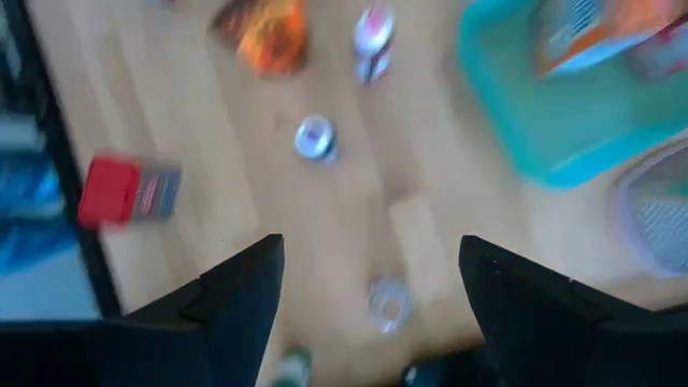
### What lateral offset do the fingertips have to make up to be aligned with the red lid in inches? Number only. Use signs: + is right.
-8.8

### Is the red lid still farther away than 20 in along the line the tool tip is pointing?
no

